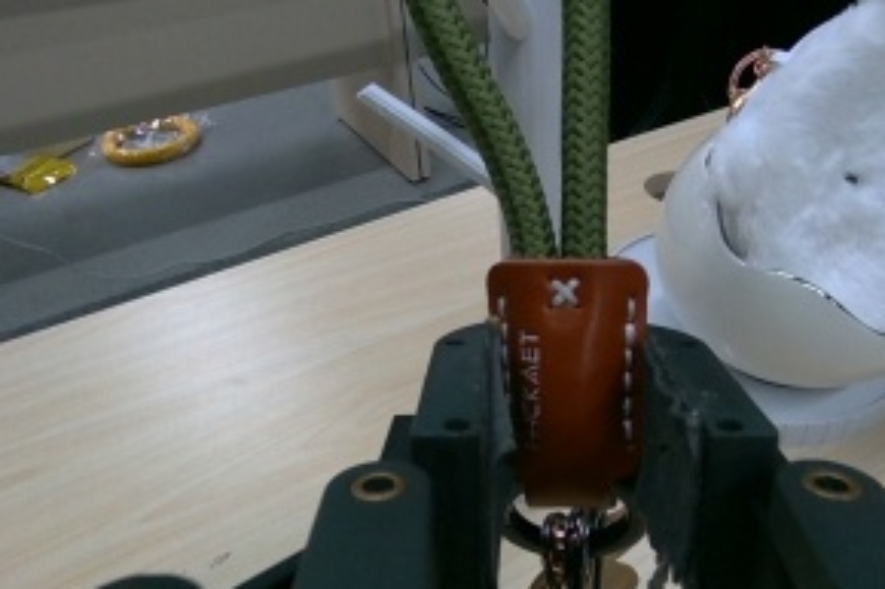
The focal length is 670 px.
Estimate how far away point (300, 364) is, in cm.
34.7
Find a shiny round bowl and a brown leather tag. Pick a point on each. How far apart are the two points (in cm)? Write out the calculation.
Shiny round bowl: at (779, 328), depth ≈ 26.2 cm
Brown leather tag: at (566, 303), depth ≈ 9.5 cm
Gap in the image plane ≈ 9.7 cm
Depth gap = 26.2 − 9.5 = 16.7 cm
Straight-line distance = √(gap in the image plane² + depth gap²) = √(9.7² + 16.7²) = 19.3 cm
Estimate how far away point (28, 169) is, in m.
1.835
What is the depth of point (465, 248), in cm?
42.8
